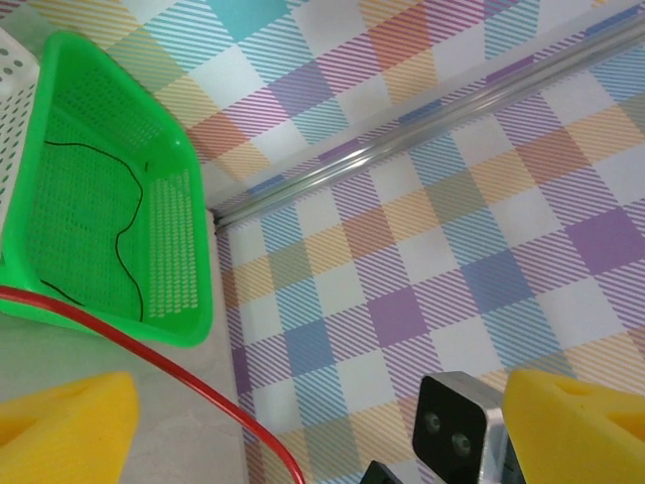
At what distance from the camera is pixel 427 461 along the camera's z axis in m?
0.179

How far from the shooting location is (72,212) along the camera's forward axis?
492 mm

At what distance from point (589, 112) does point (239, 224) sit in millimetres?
717

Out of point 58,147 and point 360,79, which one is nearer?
point 58,147

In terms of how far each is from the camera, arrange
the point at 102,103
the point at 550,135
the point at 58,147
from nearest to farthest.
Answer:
1. the point at 58,147
2. the point at 102,103
3. the point at 550,135

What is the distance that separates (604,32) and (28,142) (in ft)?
2.922

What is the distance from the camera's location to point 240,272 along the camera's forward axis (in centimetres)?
86.5

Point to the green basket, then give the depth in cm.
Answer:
(189, 237), 57.8 cm

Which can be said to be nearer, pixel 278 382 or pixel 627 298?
pixel 627 298

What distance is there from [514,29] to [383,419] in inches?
26.87

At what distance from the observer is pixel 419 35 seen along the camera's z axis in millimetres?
621

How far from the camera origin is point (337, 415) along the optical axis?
0.678 meters

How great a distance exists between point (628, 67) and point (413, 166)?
0.400m

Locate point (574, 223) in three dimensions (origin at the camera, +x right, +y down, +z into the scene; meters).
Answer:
(0.419, -0.032, 0.636)

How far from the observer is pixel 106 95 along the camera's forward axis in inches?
21.53

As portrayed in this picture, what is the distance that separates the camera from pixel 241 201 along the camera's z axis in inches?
34.78

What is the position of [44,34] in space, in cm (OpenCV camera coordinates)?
(-33.9, -26.0, 48.9)

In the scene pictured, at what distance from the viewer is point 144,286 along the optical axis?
1.812 ft
